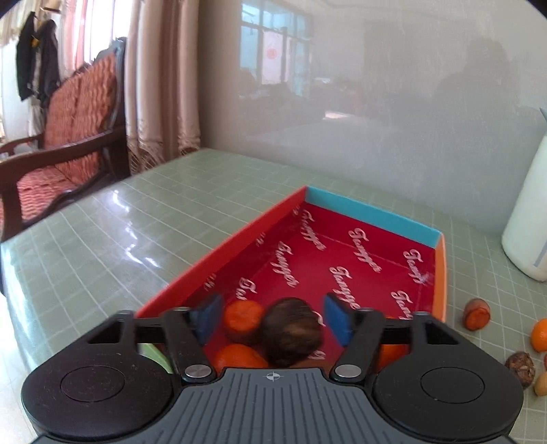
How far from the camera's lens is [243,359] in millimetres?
136

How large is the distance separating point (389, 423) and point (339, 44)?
1.757 feet

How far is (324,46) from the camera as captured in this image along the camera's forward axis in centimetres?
39.0

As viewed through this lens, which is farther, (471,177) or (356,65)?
(356,65)

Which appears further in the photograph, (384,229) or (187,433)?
(384,229)

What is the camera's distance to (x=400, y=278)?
249mm

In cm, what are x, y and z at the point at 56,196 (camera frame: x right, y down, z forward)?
(-64.8, -11.9, 55.3)

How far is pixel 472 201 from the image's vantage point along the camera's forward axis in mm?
366

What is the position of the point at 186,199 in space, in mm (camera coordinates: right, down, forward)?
(-132, -56, 371)

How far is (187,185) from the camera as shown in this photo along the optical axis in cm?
41.4

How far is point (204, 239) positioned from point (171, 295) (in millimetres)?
144

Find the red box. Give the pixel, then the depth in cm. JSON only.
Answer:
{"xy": [239, 253], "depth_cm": 21.4}

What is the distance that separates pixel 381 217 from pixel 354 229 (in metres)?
0.036

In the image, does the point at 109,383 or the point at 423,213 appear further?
the point at 423,213

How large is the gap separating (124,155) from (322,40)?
0.618 metres

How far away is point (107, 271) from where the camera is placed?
9.14 inches

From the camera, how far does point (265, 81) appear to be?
49.1cm

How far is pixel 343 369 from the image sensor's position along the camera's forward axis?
0.061 m

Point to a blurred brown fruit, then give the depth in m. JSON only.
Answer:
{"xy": [291, 331], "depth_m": 0.161}
